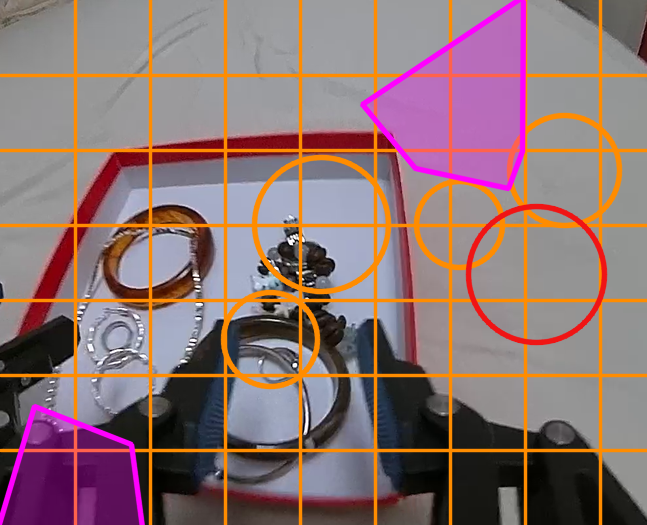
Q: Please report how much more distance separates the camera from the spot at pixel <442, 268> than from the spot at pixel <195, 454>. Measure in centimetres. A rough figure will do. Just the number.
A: 16
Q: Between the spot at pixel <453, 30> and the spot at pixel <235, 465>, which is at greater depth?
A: spot at pixel <453, 30>
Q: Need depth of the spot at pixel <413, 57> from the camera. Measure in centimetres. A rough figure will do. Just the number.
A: 38
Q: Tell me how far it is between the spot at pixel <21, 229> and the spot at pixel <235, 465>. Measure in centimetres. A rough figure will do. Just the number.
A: 27
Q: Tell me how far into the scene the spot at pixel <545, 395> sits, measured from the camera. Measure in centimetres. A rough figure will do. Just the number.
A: 17
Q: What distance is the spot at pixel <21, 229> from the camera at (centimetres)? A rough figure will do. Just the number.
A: 27
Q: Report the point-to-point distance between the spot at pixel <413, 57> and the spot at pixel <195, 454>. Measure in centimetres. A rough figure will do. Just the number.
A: 42
